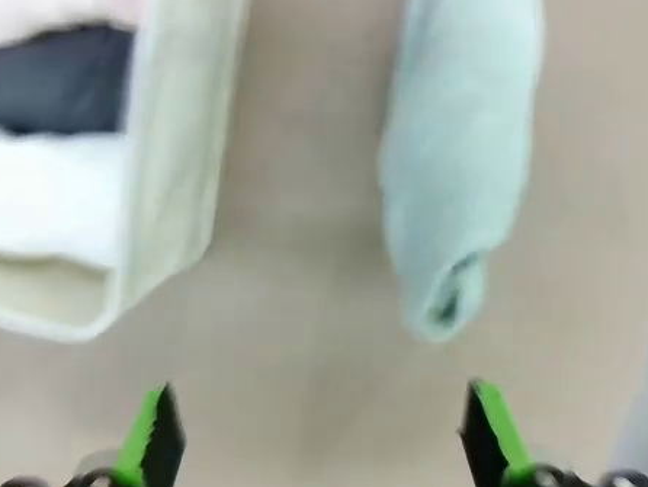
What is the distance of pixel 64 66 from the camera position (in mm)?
259

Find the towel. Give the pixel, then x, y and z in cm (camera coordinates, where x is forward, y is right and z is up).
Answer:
(459, 128), at (19.7, 5.3, 4.4)

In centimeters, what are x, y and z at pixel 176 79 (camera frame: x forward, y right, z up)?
(23.2, -6.9, 7.6)

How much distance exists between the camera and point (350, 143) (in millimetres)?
345

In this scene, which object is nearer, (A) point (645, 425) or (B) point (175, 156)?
(B) point (175, 156)

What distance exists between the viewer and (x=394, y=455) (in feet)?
1.308

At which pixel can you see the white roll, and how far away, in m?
(0, 191), 0.268 m

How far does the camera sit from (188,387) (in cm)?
38.9

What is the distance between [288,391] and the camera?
0.387 meters

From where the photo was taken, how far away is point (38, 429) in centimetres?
40.5

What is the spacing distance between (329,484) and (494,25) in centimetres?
36.1

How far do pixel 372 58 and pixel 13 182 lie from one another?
0.778ft

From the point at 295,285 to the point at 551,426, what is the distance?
243 millimetres

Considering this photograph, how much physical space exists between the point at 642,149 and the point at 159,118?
1.090ft

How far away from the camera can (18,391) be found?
0.397m

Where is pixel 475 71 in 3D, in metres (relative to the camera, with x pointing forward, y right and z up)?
(0.211, 0.065, 0.073)

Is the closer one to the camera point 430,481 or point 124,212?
point 124,212

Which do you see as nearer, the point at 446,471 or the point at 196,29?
the point at 196,29

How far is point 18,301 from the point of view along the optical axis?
9.83 inches
